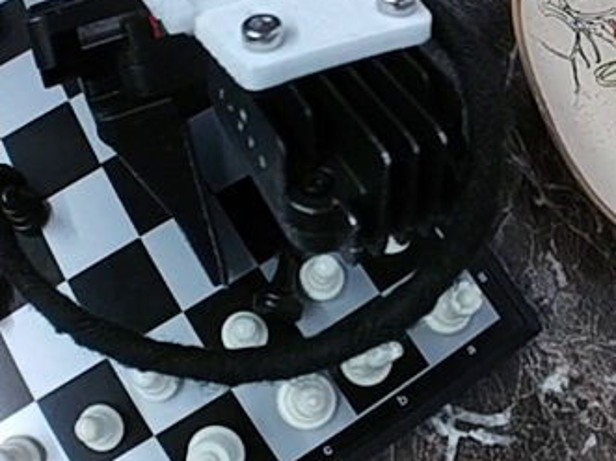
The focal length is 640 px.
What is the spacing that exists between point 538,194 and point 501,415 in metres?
0.095

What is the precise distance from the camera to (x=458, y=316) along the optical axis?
220 millimetres

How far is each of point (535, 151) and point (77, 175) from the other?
7.52 inches

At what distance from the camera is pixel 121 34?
0.485 ft

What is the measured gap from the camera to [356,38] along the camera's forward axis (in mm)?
101

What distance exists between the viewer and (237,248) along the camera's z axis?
0.750 feet

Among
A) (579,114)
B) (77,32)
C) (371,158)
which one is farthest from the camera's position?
(579,114)

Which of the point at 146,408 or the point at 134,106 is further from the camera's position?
the point at 146,408

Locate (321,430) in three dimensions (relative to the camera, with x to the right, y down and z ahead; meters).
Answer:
(0.004, 0.069, 0.213)

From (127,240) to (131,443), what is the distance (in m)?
0.072

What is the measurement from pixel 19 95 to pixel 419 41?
19.0cm

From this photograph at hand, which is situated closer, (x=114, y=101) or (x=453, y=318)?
(x=114, y=101)

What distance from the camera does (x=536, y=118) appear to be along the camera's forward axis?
0.271m

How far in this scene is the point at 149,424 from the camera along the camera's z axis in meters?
0.209

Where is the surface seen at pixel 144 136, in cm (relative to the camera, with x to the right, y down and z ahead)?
(-4.3, -2.4, 16.1)

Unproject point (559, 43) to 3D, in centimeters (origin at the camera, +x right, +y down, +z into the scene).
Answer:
(11.5, -8.6, 26.9)

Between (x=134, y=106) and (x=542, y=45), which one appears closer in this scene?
(x=134, y=106)

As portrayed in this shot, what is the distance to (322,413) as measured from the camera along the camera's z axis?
209 millimetres

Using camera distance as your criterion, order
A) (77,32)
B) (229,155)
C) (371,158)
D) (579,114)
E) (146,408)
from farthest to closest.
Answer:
(579,114)
(229,155)
(146,408)
(77,32)
(371,158)

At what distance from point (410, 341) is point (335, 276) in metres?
0.035

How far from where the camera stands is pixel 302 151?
0.327ft

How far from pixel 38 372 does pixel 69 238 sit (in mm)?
50

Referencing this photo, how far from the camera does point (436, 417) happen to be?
0.233 meters
